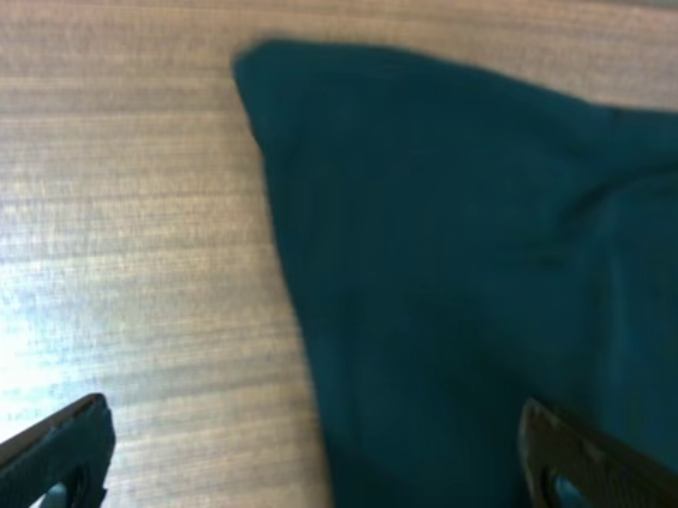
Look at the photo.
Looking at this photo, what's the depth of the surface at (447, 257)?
24.4 cm
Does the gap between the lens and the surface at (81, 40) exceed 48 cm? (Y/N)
N
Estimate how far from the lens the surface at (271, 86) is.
24.5 cm
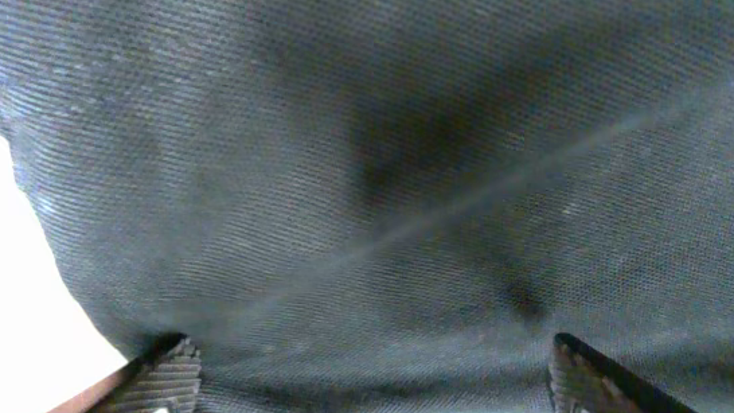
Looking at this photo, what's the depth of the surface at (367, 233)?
8.6 cm
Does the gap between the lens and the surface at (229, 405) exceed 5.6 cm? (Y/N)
Y
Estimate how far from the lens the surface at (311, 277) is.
8.9 cm
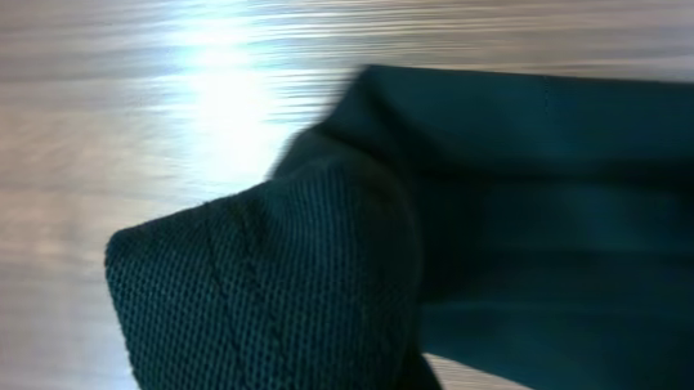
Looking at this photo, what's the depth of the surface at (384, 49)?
20.4 cm
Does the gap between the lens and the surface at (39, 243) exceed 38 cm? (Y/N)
N
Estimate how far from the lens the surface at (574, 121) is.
19.1 cm
